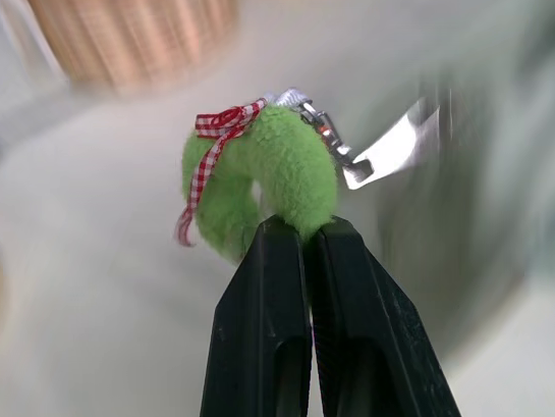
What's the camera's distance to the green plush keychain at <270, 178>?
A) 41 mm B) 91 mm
B)
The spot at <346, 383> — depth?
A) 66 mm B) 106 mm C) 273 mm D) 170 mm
A)
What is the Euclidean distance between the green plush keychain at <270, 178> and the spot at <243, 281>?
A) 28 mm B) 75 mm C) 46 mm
A)
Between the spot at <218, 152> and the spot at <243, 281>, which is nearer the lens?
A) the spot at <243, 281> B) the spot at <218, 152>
A)
